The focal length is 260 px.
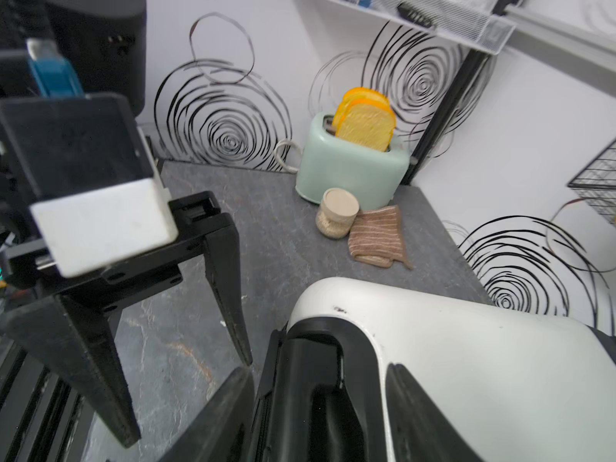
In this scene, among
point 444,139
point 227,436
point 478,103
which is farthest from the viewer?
point 444,139

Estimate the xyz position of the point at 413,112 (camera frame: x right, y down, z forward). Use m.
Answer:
(0.290, -0.304, 0.694)

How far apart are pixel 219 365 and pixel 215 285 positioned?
247 mm

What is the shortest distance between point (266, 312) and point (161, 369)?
0.500 ft

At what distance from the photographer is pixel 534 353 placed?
8.65 inches

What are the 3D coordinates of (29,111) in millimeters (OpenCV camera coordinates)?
(-72, -29, 71)

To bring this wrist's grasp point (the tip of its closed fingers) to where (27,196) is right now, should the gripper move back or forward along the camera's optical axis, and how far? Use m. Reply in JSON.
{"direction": "back", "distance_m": 0.023}

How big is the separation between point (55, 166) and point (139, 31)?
92 millimetres

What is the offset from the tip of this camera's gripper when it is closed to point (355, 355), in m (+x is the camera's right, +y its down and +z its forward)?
(0.029, 0.033, 0.088)

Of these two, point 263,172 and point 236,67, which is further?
point 263,172

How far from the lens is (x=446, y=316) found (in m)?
0.222

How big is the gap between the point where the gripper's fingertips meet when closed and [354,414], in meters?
0.091

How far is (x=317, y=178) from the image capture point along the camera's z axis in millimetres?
570

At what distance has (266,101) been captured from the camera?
614 mm

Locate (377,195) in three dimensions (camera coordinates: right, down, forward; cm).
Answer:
(15.8, -7.4, 57.7)

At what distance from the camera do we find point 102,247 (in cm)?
7.8

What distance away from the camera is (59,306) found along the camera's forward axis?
0.120 metres

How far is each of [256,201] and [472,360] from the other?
48.1 centimetres

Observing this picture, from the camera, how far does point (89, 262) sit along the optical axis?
77mm

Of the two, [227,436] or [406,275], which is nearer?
[227,436]

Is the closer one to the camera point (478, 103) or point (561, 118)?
point (561, 118)

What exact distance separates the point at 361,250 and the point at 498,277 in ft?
1.061

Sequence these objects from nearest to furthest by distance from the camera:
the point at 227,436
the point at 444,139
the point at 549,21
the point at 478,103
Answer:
the point at 227,436 < the point at 549,21 < the point at 478,103 < the point at 444,139

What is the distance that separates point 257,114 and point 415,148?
476 millimetres

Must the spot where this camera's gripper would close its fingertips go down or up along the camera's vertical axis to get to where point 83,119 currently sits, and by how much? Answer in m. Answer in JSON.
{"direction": "up", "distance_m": 0.080}

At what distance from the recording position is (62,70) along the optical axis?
86mm

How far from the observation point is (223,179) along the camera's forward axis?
602 mm
